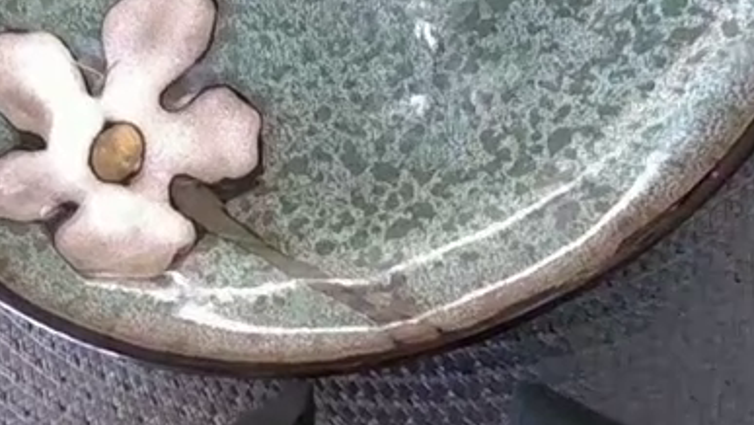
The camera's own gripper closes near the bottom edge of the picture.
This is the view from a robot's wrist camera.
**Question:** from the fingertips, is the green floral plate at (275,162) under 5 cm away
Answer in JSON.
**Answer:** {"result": false}

